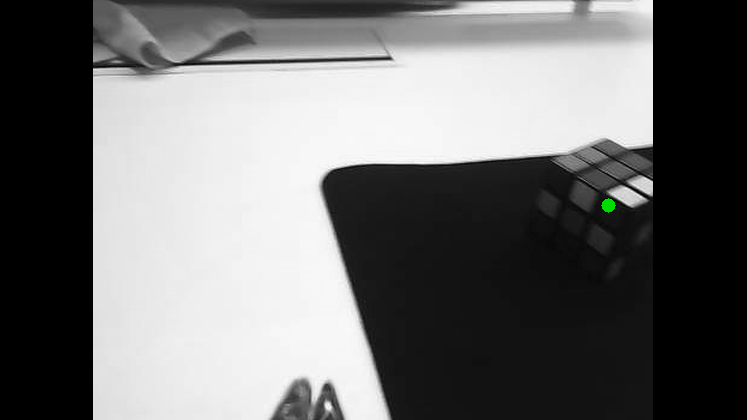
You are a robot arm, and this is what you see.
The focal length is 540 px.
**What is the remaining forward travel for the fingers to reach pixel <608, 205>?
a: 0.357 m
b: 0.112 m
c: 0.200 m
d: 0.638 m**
c

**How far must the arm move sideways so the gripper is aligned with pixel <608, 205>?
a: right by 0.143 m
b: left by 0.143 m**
a

